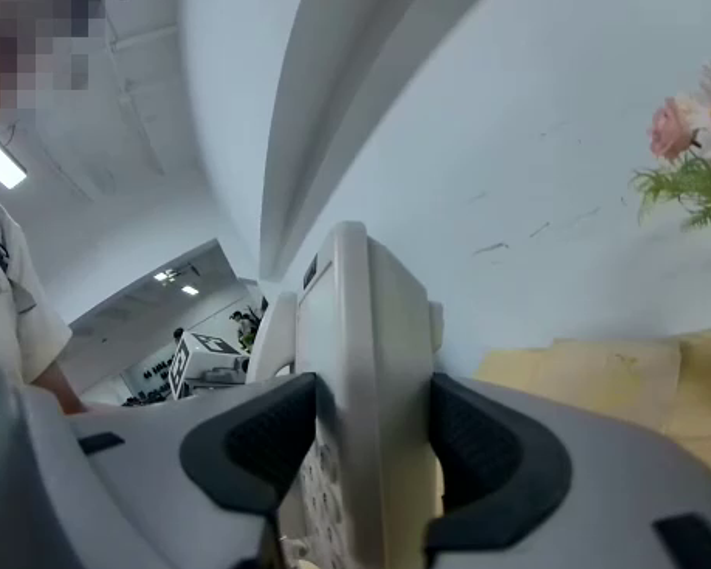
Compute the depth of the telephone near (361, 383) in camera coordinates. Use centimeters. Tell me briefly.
Close to 8.0cm.
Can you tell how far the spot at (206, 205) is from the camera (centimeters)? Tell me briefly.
Close to 243.8cm.
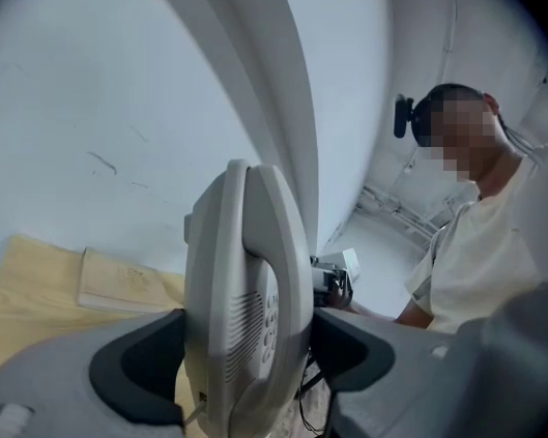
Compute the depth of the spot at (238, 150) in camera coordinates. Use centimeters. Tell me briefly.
Close to 52.8cm.
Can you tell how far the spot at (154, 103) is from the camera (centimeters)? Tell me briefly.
Close to 25.6cm.
